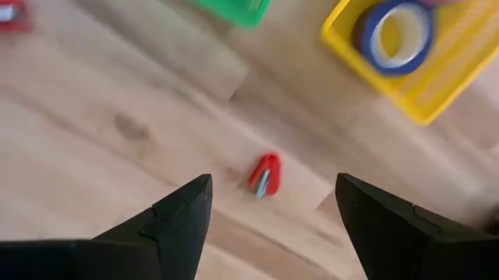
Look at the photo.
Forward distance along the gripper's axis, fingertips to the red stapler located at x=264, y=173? Approximately 13.4 cm.
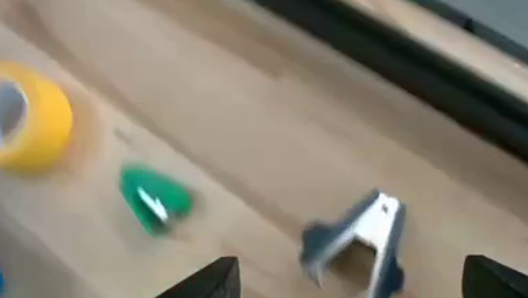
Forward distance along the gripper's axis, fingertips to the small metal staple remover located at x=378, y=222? Approximately 9.8 cm.
